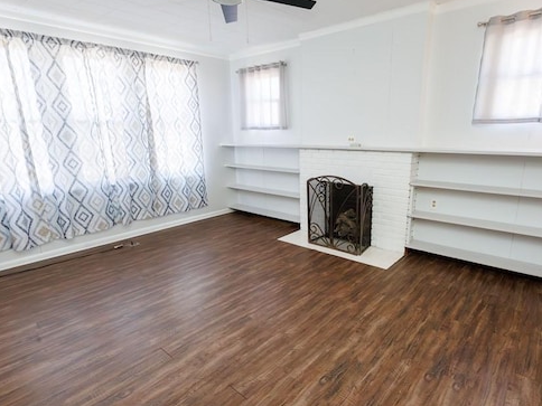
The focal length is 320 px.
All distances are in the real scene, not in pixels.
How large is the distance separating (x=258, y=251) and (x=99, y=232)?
2.14 m

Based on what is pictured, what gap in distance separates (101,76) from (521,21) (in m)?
4.51

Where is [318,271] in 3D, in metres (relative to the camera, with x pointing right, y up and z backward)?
(0.51, -0.72, -3.29)

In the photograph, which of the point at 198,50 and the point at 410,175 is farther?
the point at 198,50

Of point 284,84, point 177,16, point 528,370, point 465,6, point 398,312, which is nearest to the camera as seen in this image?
point 528,370

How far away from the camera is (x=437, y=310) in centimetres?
249

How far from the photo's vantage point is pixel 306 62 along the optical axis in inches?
167

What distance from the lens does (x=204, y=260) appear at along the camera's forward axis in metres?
3.74

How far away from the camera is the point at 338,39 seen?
3.86 meters

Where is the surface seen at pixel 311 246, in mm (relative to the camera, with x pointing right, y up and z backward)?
(529, -557, -3990)

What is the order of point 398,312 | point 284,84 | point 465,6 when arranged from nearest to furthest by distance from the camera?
point 398,312 < point 465,6 < point 284,84

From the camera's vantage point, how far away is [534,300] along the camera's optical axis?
255cm

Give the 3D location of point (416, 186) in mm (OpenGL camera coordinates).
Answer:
(1647, 188, -3484)

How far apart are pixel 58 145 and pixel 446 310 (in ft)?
14.3

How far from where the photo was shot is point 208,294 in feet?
9.61

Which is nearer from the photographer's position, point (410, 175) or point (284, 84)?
point (410, 175)

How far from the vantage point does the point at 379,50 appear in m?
3.54

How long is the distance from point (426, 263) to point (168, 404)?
2.80 meters

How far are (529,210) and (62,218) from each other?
200 inches

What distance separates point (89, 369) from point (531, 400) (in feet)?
8.53

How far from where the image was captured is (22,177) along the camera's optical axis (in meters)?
3.64

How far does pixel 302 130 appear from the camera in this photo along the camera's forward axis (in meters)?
4.49
